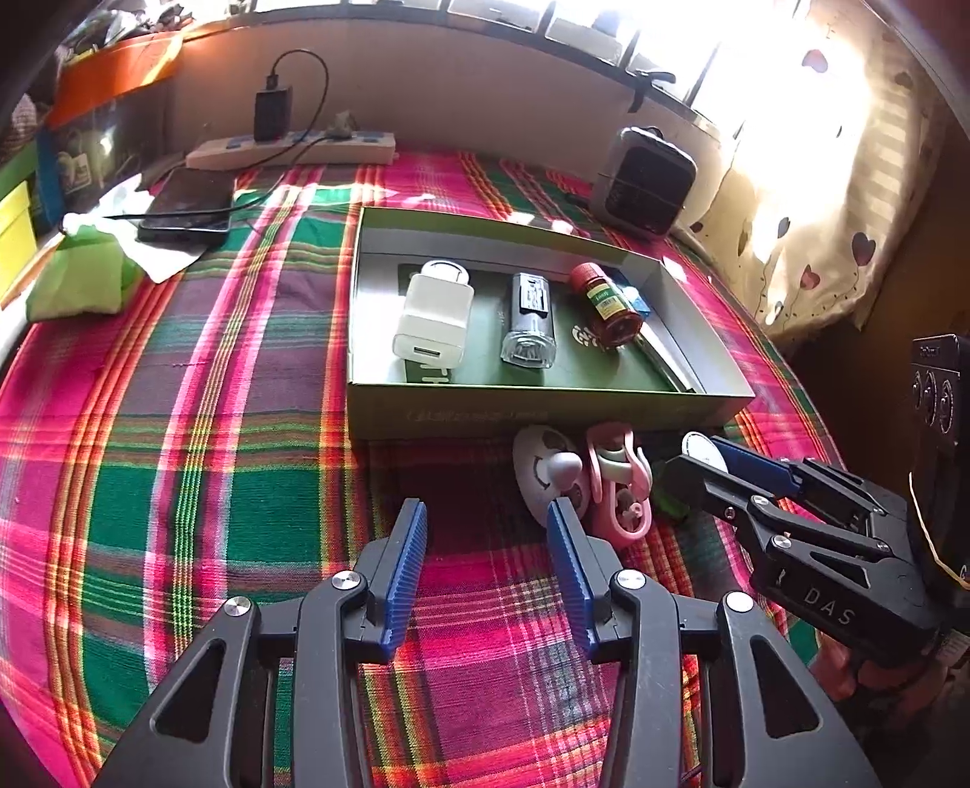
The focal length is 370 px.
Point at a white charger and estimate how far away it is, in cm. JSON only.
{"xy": [434, 316], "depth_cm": 16.9}
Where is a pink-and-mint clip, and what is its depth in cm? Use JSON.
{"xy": [619, 479], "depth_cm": 14.5}
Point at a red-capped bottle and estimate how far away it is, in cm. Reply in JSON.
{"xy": [607, 300], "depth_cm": 21.7}
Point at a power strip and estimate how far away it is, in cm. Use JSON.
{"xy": [291, 149], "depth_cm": 29.5}
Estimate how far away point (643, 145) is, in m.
0.32
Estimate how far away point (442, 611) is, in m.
0.12
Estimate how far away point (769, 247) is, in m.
0.46
